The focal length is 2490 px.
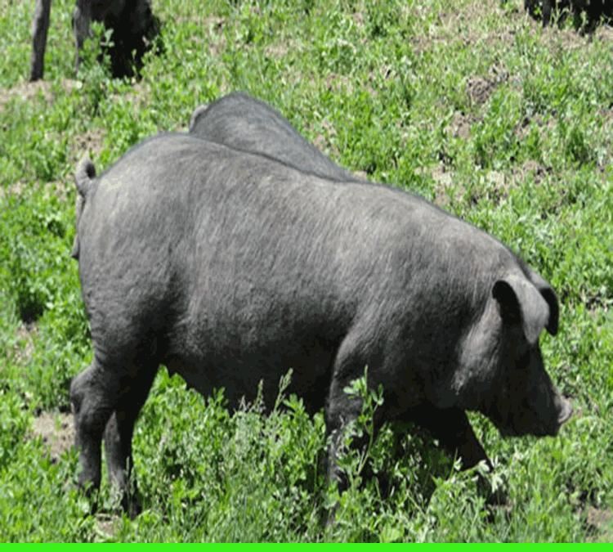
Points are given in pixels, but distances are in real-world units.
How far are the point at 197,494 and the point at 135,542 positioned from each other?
3.04 ft

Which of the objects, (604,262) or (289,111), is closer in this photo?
(604,262)

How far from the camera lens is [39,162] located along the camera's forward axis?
1977cm

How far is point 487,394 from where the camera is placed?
1144cm

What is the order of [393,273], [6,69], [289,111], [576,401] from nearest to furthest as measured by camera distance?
[393,273] < [576,401] < [289,111] < [6,69]

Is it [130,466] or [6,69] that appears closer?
[130,466]

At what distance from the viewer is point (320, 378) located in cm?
1145

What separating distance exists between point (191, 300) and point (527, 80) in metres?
8.78

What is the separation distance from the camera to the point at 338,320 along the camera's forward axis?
36.7 feet

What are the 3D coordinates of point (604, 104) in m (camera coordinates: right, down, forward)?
(2.34, -1.35, 19.52)

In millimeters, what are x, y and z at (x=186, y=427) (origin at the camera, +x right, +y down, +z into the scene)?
(-614, 775, 12742)

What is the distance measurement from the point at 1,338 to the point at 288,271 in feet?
15.1

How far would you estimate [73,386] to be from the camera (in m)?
12.3

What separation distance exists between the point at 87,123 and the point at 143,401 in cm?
889

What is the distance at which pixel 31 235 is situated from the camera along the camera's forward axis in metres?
17.4

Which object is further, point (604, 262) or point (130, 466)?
point (604, 262)

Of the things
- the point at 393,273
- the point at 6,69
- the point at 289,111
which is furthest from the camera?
the point at 6,69

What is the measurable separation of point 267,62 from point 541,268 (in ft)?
19.4

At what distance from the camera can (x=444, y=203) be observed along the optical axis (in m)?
17.6

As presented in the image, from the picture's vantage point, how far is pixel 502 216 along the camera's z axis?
16547 mm

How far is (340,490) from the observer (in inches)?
453

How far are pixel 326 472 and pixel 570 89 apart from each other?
8.62 meters

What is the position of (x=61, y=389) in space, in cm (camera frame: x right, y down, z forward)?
(-144, 67, 1462)
